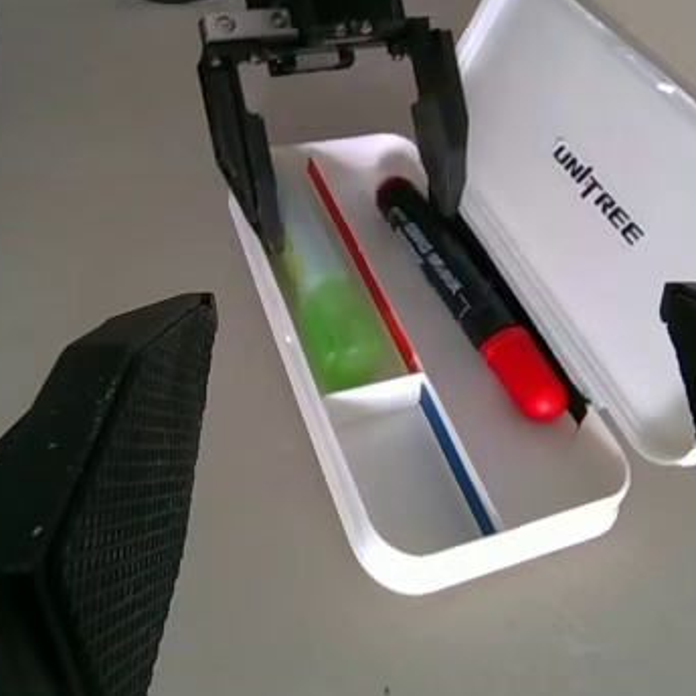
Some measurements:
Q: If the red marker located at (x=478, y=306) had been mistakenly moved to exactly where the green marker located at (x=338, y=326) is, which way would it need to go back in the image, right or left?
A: right
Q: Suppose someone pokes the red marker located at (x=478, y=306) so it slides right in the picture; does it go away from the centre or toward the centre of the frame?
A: away from the centre
